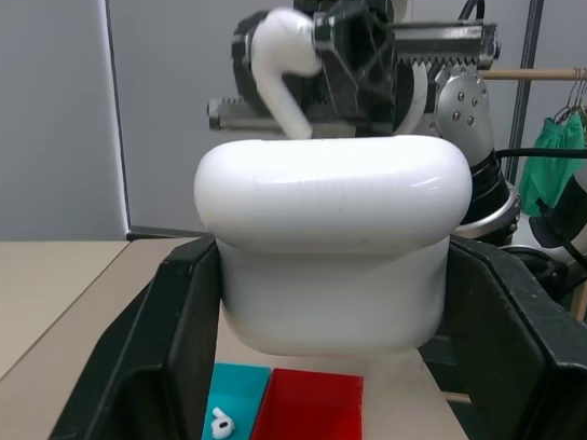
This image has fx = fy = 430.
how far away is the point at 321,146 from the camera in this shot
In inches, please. 3.2
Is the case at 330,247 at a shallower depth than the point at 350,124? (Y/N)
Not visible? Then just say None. Y
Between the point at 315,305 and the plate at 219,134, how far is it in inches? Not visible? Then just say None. None
